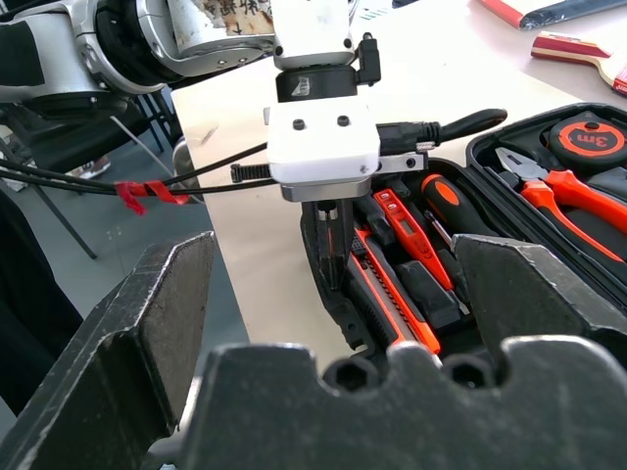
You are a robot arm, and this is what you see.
Prompt: Find the distance between the tape measure @ [590, 140] and the camera.
Response: 282 mm

Prompt: Checking: how far is the point at [46, 92] from my camera right now?
Response: 236 mm

Prompt: How far is the point at [550, 296] from me, looking through this camera?
Response: 66 mm

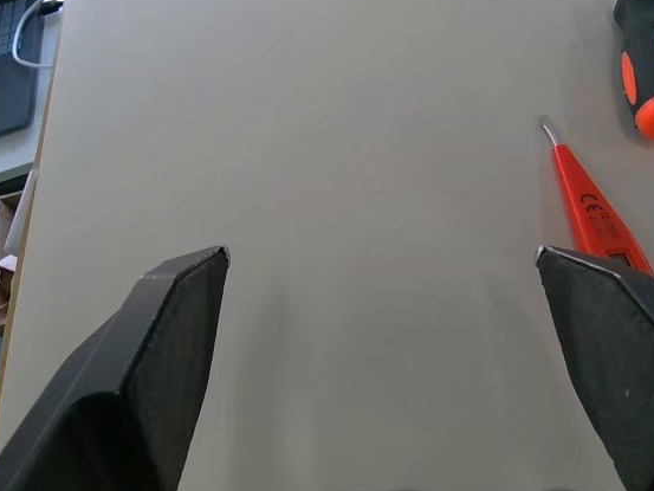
Prompt: Find the distance between the slim screwdriver @ [594, 207] and the camera.
Response: 145 mm

Prompt: Checking: how far is the point at [176, 206] from my camera right now?
Response: 176 mm

Prompt: How far is the point at [602, 104] from me, looking through this camera?
Response: 161 mm

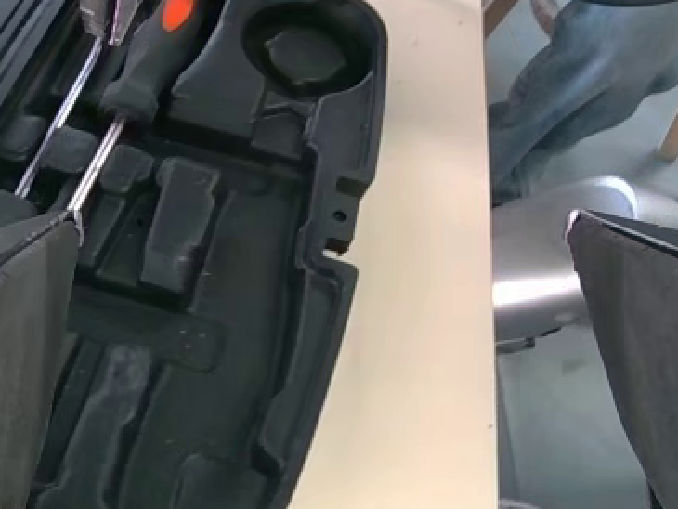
Prompt: Find the distance between the screwdriver @ [160, 51] and the camera.
Response: 267 mm

Prompt: Checking: how far is the point at [675, 316] from my camera right now?
Response: 83 mm

Prompt: How far is the point at [251, 496] from me, looking through this camera?
Response: 210 mm

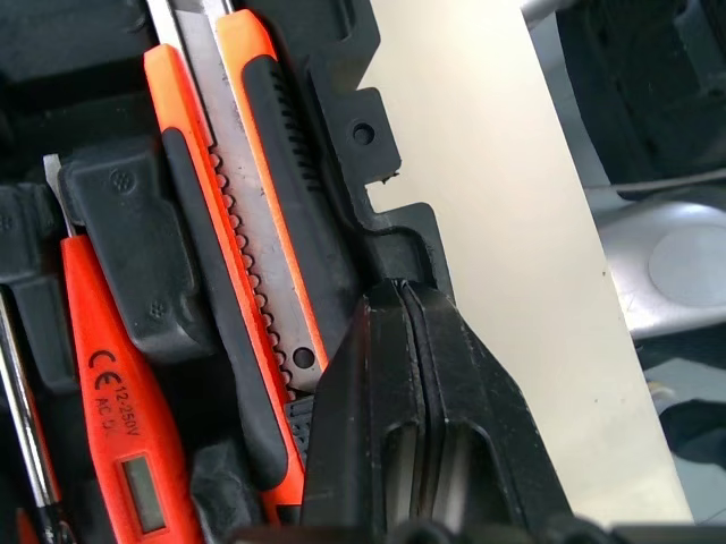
Prompt: Find the distance between the point at [269, 490] and the camera.
Response: 97 mm

Prompt: Checking: how far is the black-and-orange utility knife @ [244, 217] from my camera right now?
Response: 97 mm

Prompt: How far is the point at [292, 410] from me, looking through this camera?
Response: 96 mm

